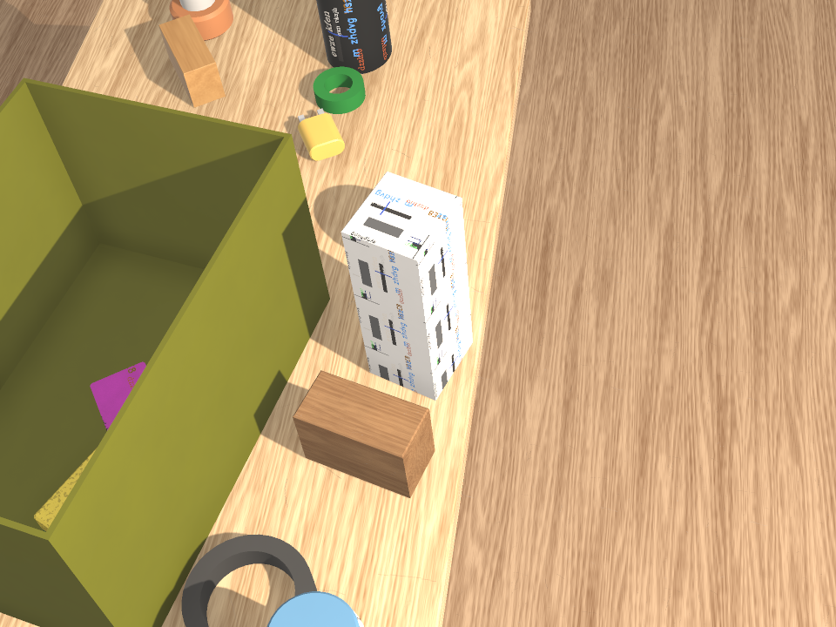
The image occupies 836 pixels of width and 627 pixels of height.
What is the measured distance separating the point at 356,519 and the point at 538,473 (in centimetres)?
84.4

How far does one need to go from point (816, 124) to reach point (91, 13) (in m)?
1.55

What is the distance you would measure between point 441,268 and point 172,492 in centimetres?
27.5

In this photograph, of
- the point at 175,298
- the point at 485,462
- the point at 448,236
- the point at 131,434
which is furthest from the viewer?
the point at 485,462

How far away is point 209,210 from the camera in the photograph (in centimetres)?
106.4

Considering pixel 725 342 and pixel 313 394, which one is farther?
pixel 725 342

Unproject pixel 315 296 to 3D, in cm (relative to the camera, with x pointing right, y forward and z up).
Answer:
(-9.6, 107.9, 1.6)

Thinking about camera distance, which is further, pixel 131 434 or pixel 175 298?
pixel 175 298

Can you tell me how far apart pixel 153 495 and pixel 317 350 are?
263mm

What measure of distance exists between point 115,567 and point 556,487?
3.374 feet

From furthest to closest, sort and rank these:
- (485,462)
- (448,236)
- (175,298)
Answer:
(485,462)
(175,298)
(448,236)

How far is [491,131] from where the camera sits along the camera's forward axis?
1.24 metres

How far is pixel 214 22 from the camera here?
134.9cm

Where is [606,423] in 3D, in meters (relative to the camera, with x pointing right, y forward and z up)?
(0.297, 1.822, -0.174)

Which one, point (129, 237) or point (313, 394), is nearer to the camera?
point (313, 394)

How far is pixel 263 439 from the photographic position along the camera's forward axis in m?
1.03

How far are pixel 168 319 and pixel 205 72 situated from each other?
1.021 ft

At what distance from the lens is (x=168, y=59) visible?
1.35m

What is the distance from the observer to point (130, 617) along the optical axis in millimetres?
872

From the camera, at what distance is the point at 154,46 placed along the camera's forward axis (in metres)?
1.37

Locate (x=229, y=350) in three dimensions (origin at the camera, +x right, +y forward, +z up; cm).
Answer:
(-15.1, 92.8, -3.0)

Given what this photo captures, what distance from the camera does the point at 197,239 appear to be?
1.11m

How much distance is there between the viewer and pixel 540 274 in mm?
2012
